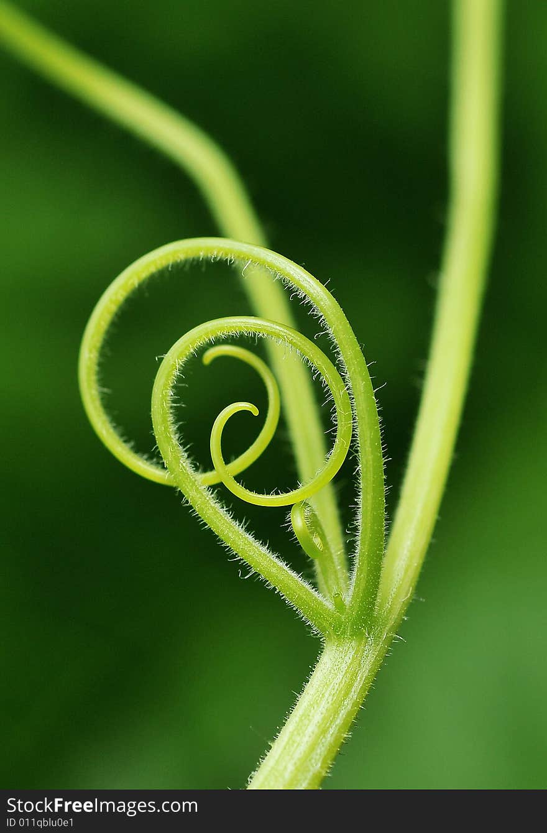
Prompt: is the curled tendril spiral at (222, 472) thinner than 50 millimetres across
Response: yes

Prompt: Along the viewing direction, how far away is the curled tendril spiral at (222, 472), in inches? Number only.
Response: 6

